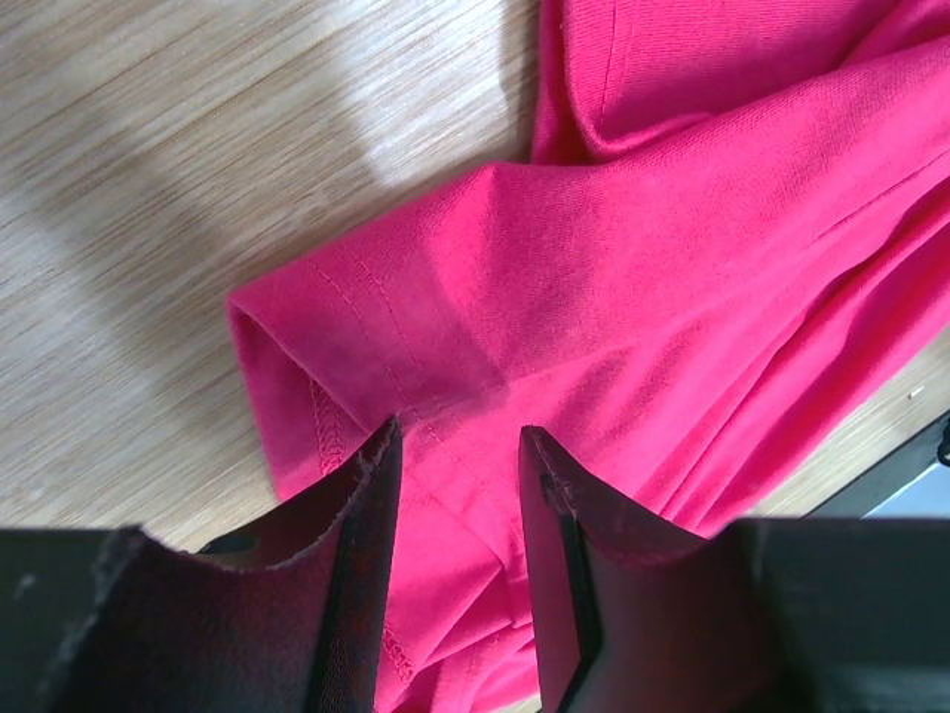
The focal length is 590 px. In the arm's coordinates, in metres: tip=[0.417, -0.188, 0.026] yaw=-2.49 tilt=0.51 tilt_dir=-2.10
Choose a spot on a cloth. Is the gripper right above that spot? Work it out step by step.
Cloth: pixel (710, 263)
Going straight down, the gripper lands at: (460, 427)
Offset right in the picture: about 0.059 m
Offset up in the picture: about 0.041 m
Picture right, in the arm's axes = (cos(yaw), sin(yaw)) = (cos(-2.49), sin(-2.49)) = (-0.795, -0.606)
Picture up, in the arm's axes = (-sin(yaw), cos(yaw)) = (0.606, -0.795)
Move = offset right * picture right + offset up * picture up = 0.059 * (-0.795, -0.606) + 0.041 * (0.606, -0.795) = (-0.022, -0.068) m
Goal = tip + move = (0.417, -0.188) + (-0.022, -0.068) = (0.395, -0.256) m
Length of the move = sqrt((-0.022)^2 + (-0.068)^2) = 0.071 m
Lined up (within 0.02 m)? 0.071 >= 0.02, so no
